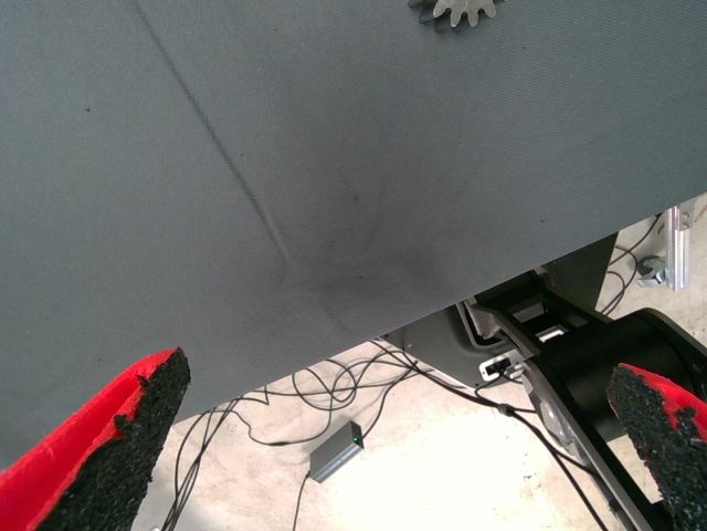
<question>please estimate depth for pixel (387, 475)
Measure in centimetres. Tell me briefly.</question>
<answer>143.9cm, roughly.</answer>
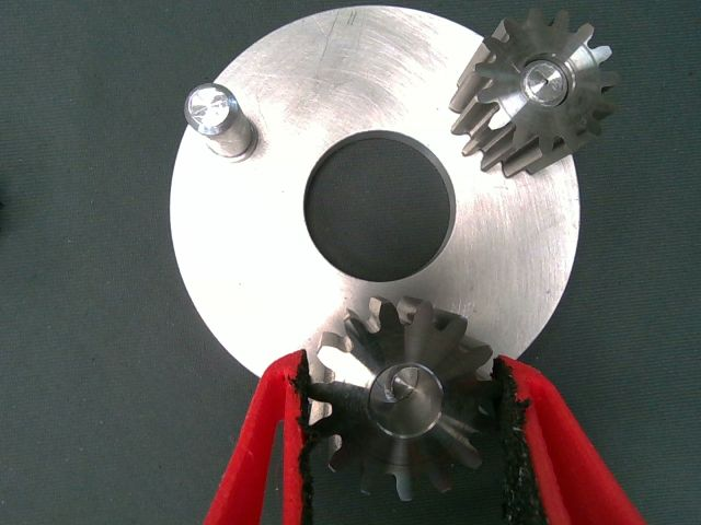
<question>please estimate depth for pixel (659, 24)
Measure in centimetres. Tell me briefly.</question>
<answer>15.5cm, roughly.</answer>
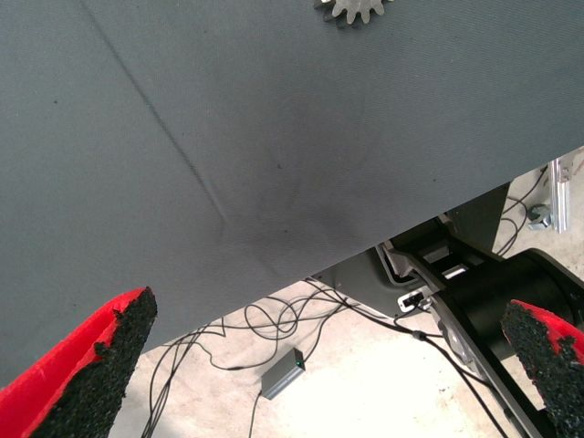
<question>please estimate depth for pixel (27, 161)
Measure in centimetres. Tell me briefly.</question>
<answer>19.8cm, roughly.</answer>
